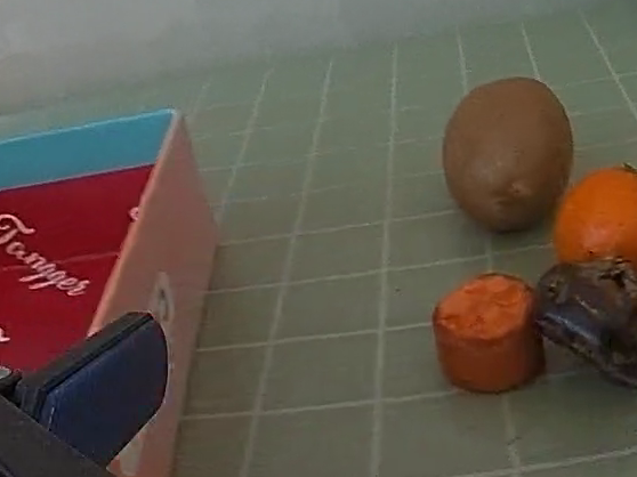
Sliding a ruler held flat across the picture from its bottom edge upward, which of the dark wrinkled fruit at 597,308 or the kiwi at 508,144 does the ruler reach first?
the dark wrinkled fruit
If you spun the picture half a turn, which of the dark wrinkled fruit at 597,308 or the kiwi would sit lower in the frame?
the kiwi
